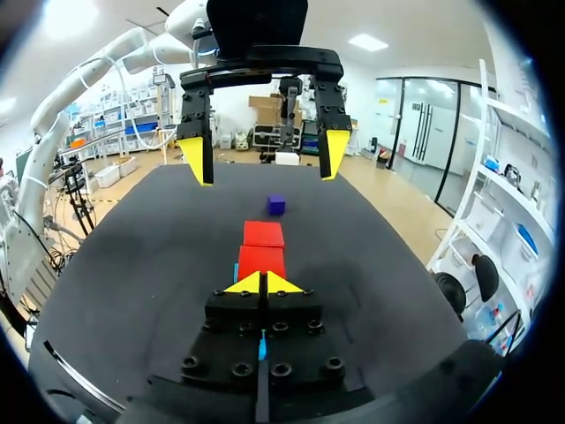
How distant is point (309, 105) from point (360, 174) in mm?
2041

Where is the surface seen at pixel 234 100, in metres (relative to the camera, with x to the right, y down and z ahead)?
(-0.804, -2.358, 3.616)

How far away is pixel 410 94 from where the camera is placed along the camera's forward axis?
2585 mm

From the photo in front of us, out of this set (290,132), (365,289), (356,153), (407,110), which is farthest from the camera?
(356,153)

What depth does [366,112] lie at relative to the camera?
12.871ft

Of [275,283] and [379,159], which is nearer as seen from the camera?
[275,283]

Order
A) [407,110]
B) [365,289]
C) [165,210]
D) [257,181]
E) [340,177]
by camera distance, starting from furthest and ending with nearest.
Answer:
[407,110]
[340,177]
[257,181]
[165,210]
[365,289]

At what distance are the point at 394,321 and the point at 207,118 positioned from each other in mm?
312

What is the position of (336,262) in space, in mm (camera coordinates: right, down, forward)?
(105, 90, 275)

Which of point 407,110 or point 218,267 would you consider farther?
point 407,110

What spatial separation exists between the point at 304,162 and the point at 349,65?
2919 millimetres

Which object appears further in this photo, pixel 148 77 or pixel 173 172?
pixel 148 77

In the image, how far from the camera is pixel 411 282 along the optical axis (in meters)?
0.23

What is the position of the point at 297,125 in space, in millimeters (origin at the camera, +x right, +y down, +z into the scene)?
(551, -1627, 3502)

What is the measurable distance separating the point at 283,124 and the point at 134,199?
89.61 inches

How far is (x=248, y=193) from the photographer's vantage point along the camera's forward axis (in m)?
0.46

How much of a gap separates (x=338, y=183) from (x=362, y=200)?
0.376 ft

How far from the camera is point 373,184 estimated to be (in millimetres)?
2696

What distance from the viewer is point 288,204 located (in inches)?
16.71

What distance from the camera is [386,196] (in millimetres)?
2333

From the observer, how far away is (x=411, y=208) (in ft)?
6.81

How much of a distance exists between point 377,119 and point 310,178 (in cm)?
477.6

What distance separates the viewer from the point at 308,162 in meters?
3.42
